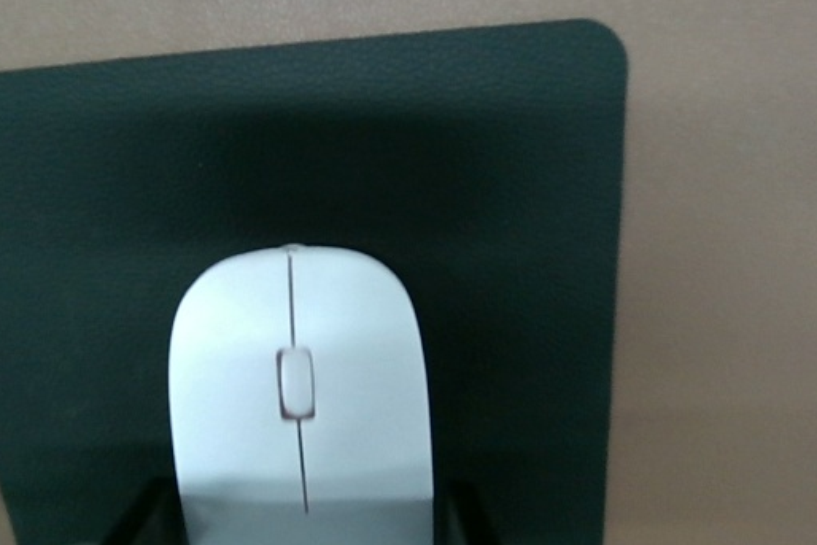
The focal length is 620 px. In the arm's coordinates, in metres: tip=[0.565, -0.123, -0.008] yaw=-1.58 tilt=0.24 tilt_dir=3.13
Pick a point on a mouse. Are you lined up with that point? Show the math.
Mouse: pixel (299, 412)
Where the gripper would land: (311, 506)
Gap right in the image ≈ 0.000 m
Gap up in the image ≈ 0.038 m
Image right, in the arm's axes = (cos(yaw), sin(yaw)) = (cos(-1.58), sin(-1.58)) = (-0.009, -1.000)
Image up, in the arm's axes = (-sin(yaw), cos(yaw)) = (1.000, -0.009)
Move = gap right · image right + gap up · image up = 0.000 · (-0.009, -1.000) + 0.038 · (1.000, -0.009) = (0.038, 0.000) m
Target = tip + move = (0.565, -0.123) + (0.038, 0.000) = (0.603, -0.123) m
Length of the move = √(0.038² + 0.000²) = 0.038 m
Lined up (within 0.02 m)? 0.038 ≥ 0.02, so no
